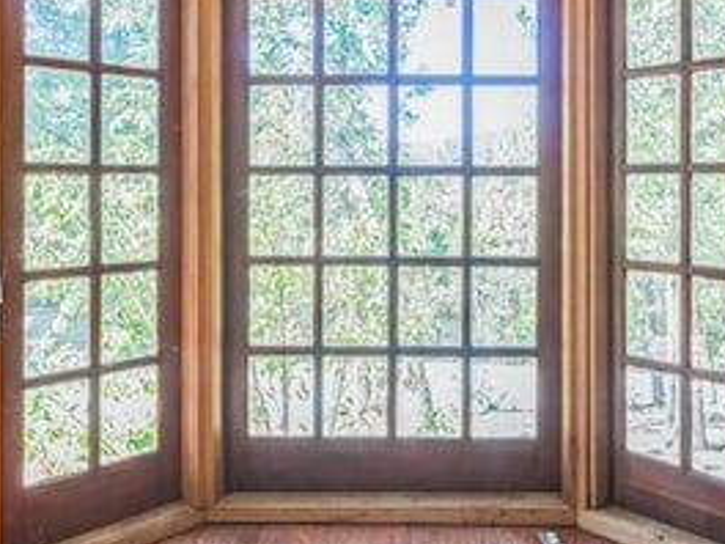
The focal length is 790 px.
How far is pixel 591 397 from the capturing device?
2760mm

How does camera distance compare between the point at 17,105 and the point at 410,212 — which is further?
the point at 410,212

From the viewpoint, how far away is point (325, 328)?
9.63ft

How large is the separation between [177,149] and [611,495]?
196 centimetres

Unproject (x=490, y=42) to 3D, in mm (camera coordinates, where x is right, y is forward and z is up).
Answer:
(472, 2773, 845)

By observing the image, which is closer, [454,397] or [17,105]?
[17,105]

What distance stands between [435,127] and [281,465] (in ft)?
4.44

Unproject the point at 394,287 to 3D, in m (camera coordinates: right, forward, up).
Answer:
(0.12, 2.90, -0.04)

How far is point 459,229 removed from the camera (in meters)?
2.85

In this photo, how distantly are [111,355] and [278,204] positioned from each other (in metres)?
0.76

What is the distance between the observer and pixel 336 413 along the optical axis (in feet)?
9.71

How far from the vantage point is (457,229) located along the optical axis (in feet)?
9.36

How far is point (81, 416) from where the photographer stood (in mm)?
2678

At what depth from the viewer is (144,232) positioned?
9.08 ft

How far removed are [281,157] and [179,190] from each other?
38cm

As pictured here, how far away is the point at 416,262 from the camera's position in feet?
9.45

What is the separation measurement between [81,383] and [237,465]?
66 cm

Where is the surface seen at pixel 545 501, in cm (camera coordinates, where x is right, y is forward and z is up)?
(65, 285, -79)

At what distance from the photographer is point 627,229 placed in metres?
2.69

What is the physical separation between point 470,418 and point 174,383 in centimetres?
107
